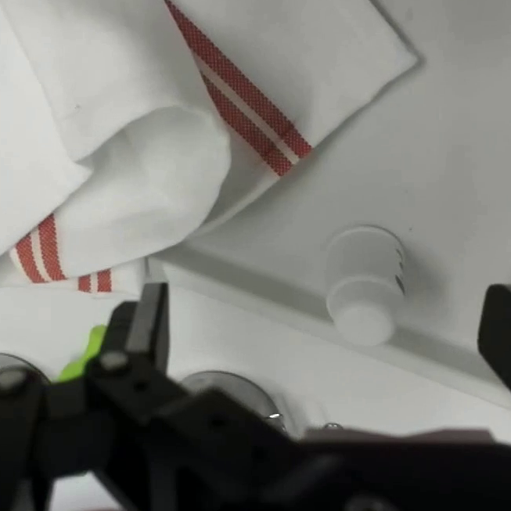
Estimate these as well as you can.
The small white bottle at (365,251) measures 1.5 inches across.
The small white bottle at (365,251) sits 12.5 inches from the camera.
